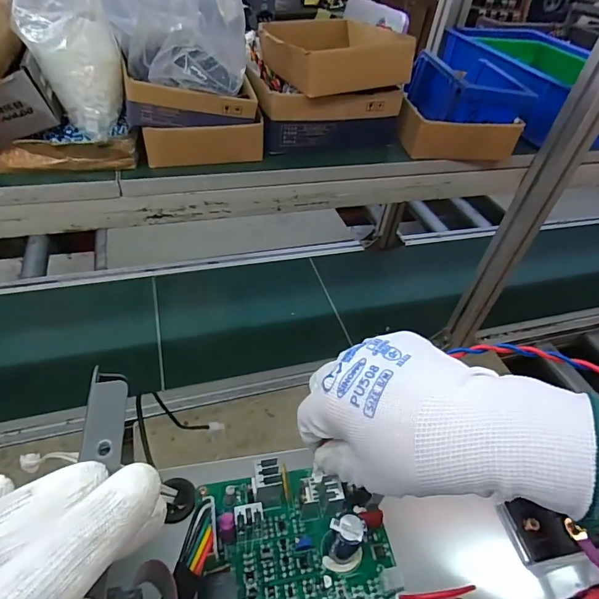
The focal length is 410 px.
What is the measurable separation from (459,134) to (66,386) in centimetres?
70.2

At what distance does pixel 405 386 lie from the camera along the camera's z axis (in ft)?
0.659

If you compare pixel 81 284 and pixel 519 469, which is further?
pixel 81 284

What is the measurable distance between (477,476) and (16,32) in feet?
1.808

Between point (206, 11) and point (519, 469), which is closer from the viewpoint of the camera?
point (519, 469)

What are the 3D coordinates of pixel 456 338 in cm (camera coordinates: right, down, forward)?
(30.8, 7.6, 80.8)

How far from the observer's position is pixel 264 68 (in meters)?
0.539

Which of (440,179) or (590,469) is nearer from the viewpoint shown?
(590,469)

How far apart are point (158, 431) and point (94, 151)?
436mm

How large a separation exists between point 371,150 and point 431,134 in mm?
77

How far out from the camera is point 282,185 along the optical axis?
503mm

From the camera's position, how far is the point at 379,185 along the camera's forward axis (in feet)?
1.786

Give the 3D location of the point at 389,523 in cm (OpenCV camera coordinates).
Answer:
(10.1, 25.2, 46.5)

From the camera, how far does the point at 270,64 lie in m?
0.530

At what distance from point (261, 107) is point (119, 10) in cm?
17.0

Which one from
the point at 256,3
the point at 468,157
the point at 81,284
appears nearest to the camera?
the point at 468,157

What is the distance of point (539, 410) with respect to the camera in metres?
0.179

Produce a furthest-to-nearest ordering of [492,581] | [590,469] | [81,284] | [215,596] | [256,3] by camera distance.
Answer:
[256,3] > [81,284] > [492,581] > [215,596] > [590,469]

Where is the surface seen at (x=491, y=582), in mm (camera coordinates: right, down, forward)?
(187, 276, 403)

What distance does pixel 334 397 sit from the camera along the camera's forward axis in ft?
0.677

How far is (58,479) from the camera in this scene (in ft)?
0.459

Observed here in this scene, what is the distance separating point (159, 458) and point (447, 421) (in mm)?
539

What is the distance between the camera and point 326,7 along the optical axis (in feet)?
7.957
